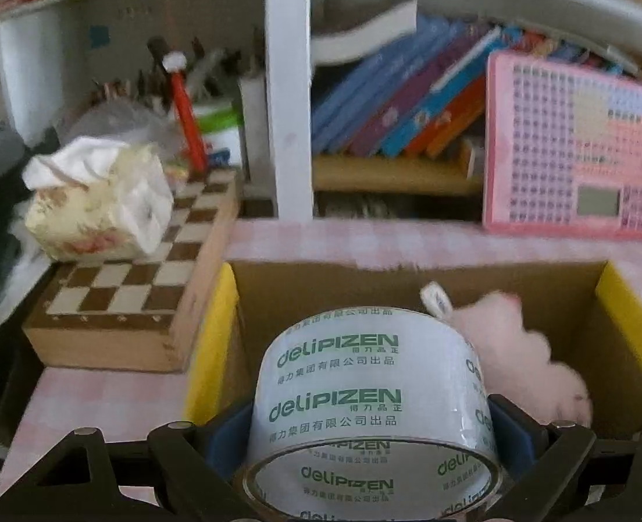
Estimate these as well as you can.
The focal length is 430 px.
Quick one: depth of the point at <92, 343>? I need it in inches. 11.9 inches
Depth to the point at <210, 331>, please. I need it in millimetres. 195 millimetres
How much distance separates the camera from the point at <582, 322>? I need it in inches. 9.9 inches
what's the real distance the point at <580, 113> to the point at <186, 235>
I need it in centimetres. 46.2 centimetres
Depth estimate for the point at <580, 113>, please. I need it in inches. 17.1 inches
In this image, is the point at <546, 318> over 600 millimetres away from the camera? No
